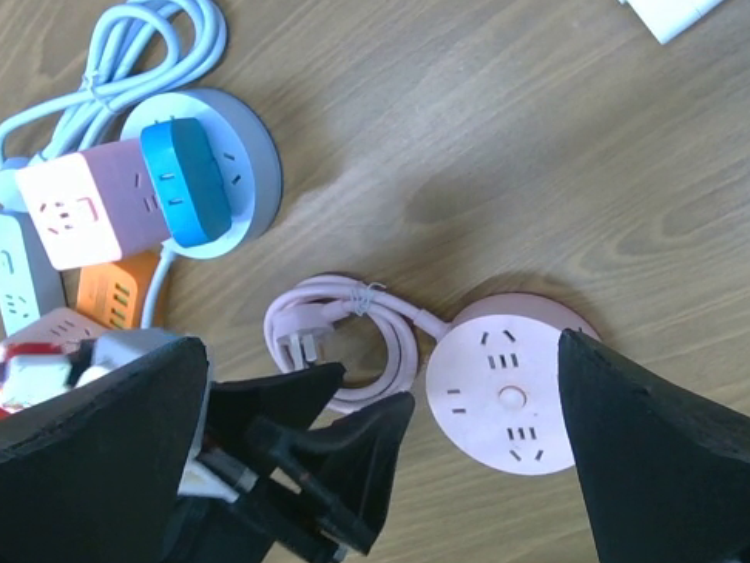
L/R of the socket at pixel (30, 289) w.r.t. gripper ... left
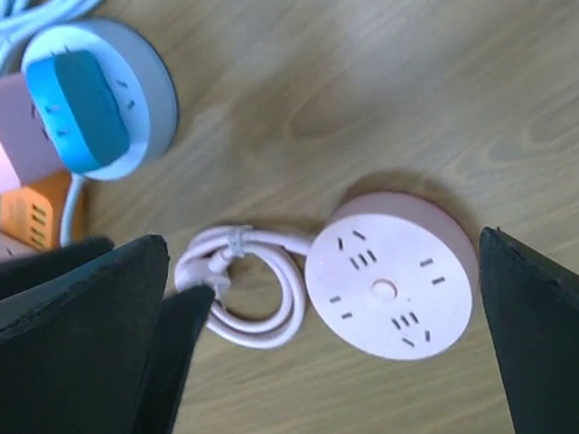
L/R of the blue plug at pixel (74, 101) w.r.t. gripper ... left
